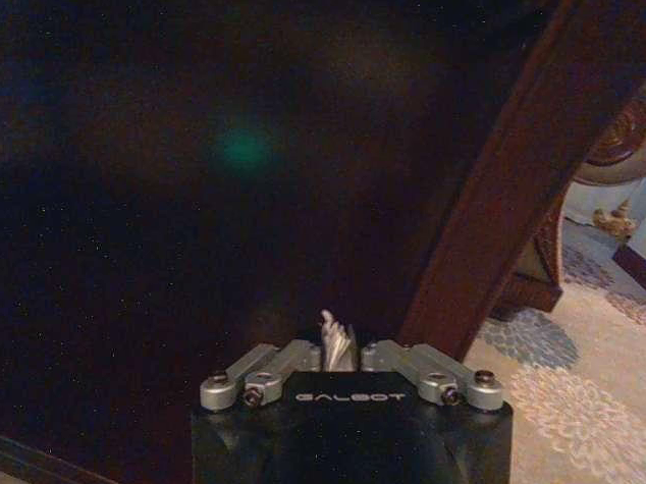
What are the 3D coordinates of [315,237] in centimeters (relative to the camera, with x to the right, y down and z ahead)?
(-0.7, -0.3, 34.9)

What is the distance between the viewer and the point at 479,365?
0.993 metres

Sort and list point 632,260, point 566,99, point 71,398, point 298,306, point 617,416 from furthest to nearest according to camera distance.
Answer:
point 632,260, point 617,416, point 71,398, point 298,306, point 566,99

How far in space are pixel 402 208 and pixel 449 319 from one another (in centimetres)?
11.8

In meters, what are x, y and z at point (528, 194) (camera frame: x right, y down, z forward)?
(0.154, -0.036, 0.299)

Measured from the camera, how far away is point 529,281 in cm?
107.5

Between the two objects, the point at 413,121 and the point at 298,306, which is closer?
the point at 413,121

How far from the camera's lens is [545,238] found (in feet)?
3.404

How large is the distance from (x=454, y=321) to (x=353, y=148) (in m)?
0.186

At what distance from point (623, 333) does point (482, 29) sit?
4.900 feet

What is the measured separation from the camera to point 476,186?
0.308 metres

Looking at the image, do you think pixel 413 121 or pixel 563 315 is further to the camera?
pixel 563 315

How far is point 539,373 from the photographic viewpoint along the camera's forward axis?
1029mm

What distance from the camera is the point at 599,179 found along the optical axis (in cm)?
96.9

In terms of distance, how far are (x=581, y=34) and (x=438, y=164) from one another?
0.116m

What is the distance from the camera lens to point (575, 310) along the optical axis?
55.72 inches

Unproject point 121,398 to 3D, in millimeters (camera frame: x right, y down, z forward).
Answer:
(-228, 178, 442)

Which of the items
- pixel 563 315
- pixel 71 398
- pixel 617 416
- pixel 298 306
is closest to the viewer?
pixel 298 306

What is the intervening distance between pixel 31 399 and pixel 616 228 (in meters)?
1.326

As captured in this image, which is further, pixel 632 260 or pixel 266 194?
pixel 632 260

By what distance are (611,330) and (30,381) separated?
160.3 centimetres

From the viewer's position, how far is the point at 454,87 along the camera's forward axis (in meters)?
0.278

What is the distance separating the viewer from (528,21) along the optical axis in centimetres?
24.7
